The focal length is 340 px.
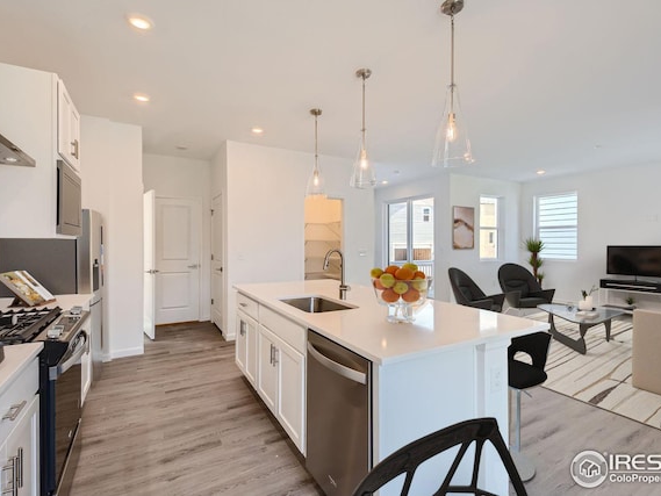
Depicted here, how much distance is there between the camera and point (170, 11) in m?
2.05

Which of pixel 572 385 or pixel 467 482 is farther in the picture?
pixel 572 385

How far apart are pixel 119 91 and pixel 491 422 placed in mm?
3786

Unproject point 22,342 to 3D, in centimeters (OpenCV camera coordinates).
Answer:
(-130, 40, 148)

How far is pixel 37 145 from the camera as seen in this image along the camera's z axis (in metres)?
1.85

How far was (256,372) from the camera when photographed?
267 centimetres

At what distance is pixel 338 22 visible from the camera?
2125mm

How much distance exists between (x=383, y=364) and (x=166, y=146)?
4.81 metres

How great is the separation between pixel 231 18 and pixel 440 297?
233 inches

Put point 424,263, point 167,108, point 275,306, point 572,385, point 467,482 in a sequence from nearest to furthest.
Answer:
1. point 467,482
2. point 275,306
3. point 572,385
4. point 167,108
5. point 424,263

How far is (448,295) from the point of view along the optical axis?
652 centimetres

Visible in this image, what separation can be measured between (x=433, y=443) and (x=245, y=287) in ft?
8.57

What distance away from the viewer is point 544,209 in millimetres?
7260

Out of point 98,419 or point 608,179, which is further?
point 608,179

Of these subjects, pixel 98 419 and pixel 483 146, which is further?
pixel 483 146

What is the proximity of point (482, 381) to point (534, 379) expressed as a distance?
1.87 feet

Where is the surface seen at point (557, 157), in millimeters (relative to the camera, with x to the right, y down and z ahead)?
(3647, -1454, 5333)

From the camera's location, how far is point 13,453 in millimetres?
1186

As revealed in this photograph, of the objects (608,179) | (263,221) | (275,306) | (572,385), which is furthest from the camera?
(608,179)

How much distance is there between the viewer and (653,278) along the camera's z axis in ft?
18.2

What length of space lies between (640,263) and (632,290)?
19.3 inches

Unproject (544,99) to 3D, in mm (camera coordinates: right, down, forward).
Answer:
(2069, -1436, 3212)

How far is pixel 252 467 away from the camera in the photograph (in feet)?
6.52
